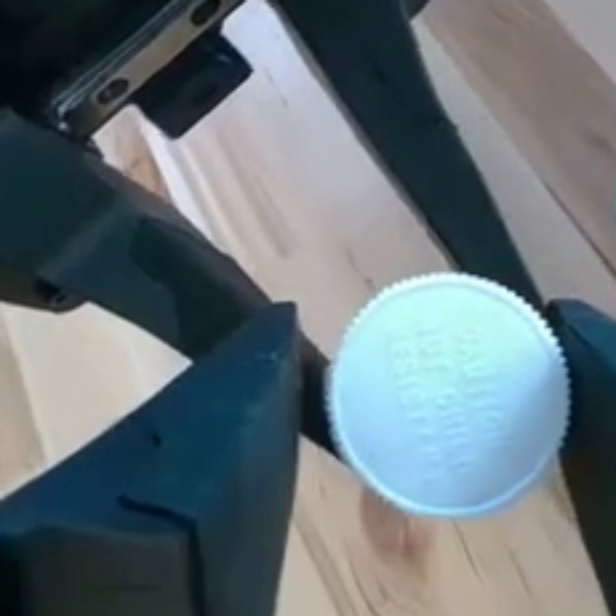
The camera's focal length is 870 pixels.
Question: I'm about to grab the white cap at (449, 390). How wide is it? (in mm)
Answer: about 27 millimeters

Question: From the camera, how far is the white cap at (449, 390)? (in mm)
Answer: about 96 millimeters

